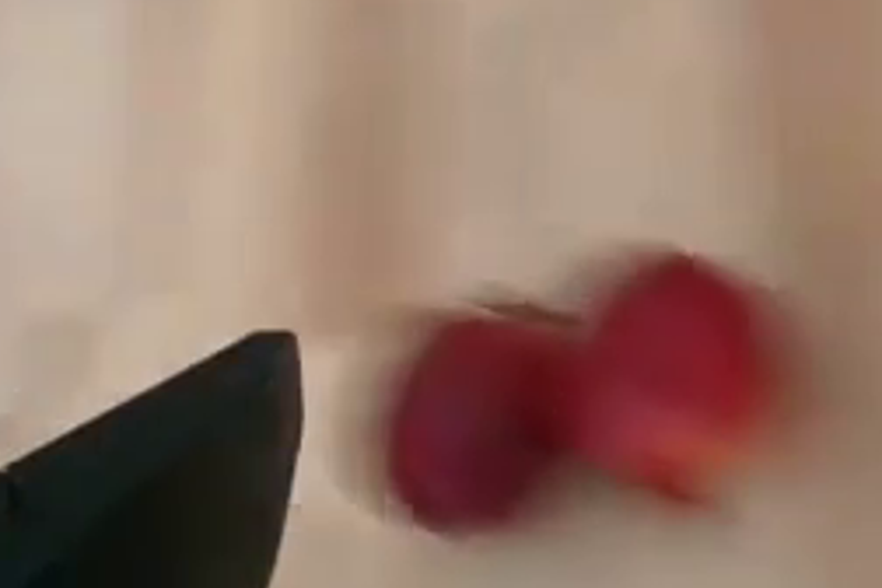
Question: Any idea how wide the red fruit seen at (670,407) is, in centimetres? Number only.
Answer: 4

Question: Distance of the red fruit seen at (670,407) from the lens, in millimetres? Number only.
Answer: 214

